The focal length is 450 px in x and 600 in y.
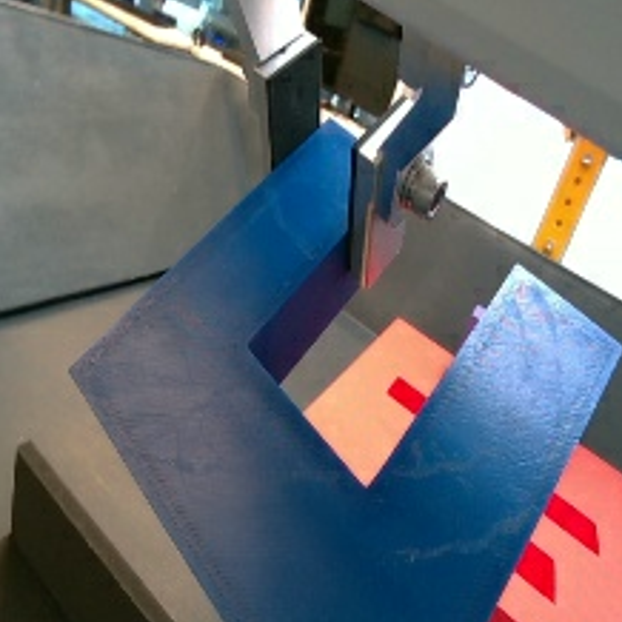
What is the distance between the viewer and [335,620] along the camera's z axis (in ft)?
0.407

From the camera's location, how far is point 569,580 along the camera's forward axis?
10.67 inches

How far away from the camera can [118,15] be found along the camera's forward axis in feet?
9.187

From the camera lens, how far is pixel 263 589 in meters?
0.128

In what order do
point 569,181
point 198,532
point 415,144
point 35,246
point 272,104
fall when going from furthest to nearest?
point 569,181 → point 35,246 → point 272,104 → point 415,144 → point 198,532

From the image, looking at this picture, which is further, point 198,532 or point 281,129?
point 281,129

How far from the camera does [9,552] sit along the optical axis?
21.2 cm

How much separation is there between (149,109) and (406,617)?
49.4 cm

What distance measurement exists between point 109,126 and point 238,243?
0.341 meters

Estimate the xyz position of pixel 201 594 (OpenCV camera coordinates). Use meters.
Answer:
(-0.060, 0.116, 0.240)

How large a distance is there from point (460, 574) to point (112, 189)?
417mm

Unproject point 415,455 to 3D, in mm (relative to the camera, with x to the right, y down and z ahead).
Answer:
(34, 35, 144)

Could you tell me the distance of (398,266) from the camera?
55.2 cm

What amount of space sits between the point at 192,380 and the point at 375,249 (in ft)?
0.264

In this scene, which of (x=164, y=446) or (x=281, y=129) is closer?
(x=164, y=446)

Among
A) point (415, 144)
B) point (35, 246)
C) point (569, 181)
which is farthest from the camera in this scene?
point (569, 181)

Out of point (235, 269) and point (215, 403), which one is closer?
point (215, 403)

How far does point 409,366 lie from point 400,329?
0.058 m

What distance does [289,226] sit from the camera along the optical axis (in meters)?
0.187

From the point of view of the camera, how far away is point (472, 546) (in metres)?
0.132

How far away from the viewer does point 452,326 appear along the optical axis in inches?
20.87

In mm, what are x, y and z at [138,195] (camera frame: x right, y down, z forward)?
(-180, -90, 460)

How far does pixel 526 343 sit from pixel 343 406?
6.73 inches
